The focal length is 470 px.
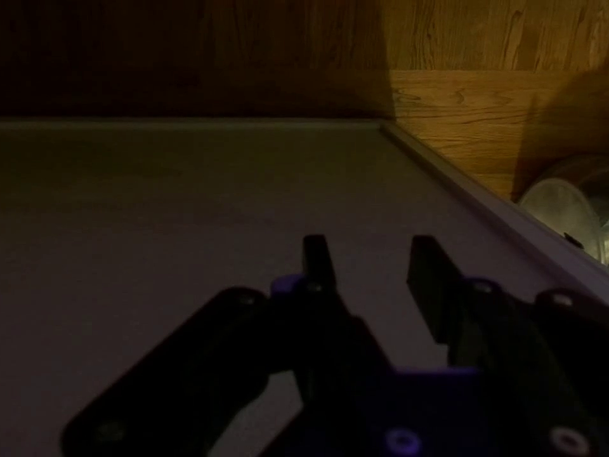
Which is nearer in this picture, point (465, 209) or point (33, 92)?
point (465, 209)

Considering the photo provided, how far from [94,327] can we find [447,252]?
0.374 metres

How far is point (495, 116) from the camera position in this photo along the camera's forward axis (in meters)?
1.530

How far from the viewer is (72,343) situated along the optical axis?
1.161 ft

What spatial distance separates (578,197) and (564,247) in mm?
916

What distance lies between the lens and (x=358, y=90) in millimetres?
1469

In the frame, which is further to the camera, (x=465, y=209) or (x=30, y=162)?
(x=30, y=162)

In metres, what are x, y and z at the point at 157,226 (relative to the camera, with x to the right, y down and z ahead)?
(-0.188, -0.002, 0.590)

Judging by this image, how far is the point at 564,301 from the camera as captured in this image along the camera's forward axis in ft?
0.399

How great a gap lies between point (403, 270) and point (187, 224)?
0.285m

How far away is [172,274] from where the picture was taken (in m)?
0.466

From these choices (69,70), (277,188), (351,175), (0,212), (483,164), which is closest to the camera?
(0,212)

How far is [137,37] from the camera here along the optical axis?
1384 millimetres

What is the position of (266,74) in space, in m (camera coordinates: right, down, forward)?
(-0.119, -0.476, 1.436)

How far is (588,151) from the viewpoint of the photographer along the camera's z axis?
159.2cm

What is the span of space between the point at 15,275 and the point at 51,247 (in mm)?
71

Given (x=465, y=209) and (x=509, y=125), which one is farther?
(x=509, y=125)

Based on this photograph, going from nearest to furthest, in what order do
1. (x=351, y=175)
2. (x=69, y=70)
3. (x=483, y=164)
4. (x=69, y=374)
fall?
1. (x=69, y=374)
2. (x=351, y=175)
3. (x=69, y=70)
4. (x=483, y=164)

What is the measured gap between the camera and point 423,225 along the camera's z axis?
615mm

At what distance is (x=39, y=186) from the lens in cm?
74.0

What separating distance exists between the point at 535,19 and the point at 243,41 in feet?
2.867

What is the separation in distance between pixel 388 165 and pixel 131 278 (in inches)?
23.90

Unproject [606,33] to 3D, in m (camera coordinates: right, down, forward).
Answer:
(0.919, -0.593, 1.455)
